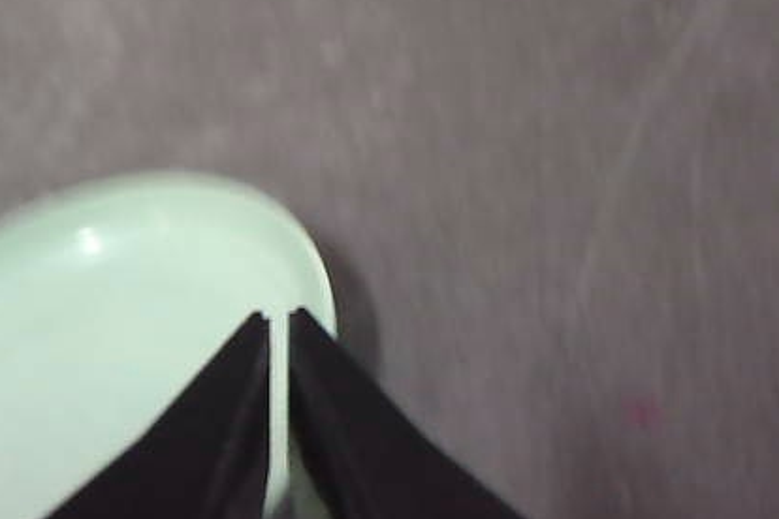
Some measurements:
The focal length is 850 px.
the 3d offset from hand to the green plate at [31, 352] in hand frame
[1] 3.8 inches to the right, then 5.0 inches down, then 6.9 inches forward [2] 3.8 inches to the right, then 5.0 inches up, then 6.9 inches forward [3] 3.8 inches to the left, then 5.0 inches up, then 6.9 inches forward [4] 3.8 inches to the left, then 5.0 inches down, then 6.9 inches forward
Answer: 4
